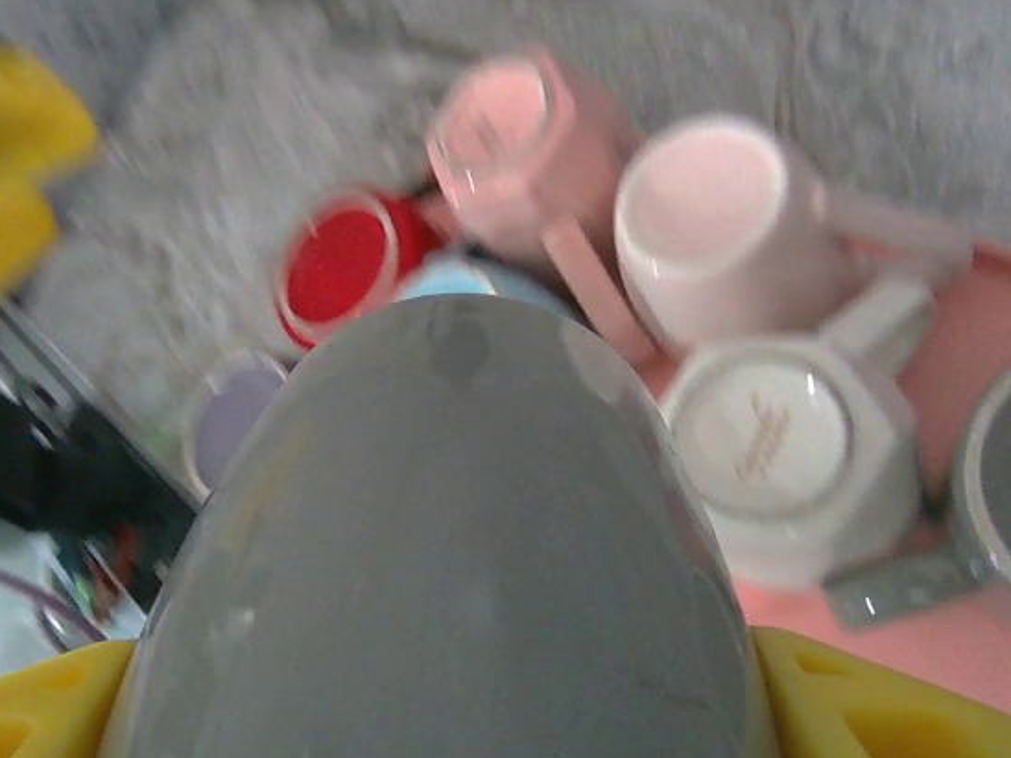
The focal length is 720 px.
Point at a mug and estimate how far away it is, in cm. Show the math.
Pixel: (792, 425)
Opposite edges: (789, 335), (876, 556)
Size in pixels = sqrt((876 - 789)**2 + (556 - 335)**2) = 238 px
True size ~ 6.5 cm
Depth = focal length * true size / size in pixels = 720 * 6.5 / 238 = 19.7 cm
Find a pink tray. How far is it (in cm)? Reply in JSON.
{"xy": [956, 646], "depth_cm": 24.4}
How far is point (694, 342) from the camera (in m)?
0.250
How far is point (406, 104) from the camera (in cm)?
45.2
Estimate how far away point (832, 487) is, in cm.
18.1
